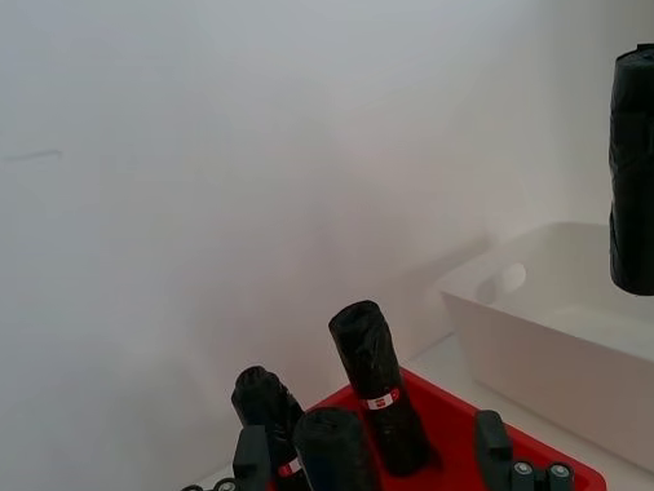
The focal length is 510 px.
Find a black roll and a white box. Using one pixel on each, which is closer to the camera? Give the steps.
Black roll: pixel (328, 437), depth ≈ 27.5 cm
White box: pixel (653, 377), depth ≈ 33.1 cm
Depths: 27.5 < 33.1
Closer to the camera: black roll
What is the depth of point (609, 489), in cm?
38.7
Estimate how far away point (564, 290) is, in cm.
61.2
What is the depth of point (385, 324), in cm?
40.9
